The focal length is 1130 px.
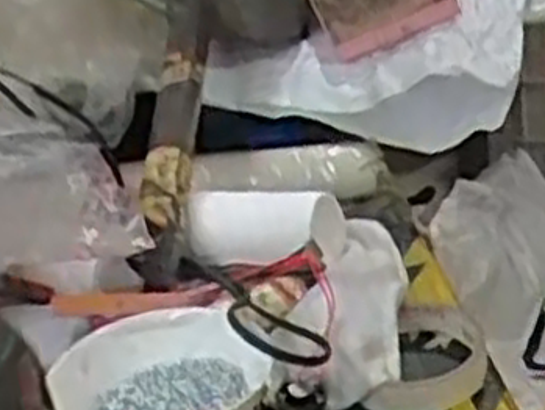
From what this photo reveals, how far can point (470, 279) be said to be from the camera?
0.853m

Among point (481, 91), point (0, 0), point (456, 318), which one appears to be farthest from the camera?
point (0, 0)

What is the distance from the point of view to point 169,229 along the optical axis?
0.726 metres

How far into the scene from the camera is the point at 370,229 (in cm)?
75.3

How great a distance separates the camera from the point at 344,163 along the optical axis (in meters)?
0.842

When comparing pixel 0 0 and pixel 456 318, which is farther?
pixel 0 0

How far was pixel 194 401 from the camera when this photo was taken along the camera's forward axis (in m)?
0.622

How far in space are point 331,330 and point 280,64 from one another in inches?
12.52

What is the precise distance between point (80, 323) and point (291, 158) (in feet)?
0.763

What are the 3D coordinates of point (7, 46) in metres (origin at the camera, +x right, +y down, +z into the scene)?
(-0.209, -0.127, 0.936)

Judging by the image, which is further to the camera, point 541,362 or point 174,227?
point 541,362

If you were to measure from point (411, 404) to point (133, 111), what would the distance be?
366mm

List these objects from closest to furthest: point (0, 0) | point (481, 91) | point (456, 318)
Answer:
1. point (456, 318)
2. point (481, 91)
3. point (0, 0)

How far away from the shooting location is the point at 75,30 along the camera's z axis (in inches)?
36.54

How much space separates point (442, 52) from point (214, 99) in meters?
0.173

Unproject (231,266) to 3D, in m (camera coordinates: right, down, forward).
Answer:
(-0.025, 0.039, 0.728)

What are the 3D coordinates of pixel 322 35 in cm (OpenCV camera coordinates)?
(4.1, -13.9, 92.7)

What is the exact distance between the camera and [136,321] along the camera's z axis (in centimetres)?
64.6

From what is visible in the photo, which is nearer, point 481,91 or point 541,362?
point 481,91

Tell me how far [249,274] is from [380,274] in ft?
0.270

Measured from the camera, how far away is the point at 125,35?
866 mm

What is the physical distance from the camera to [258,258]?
2.461ft
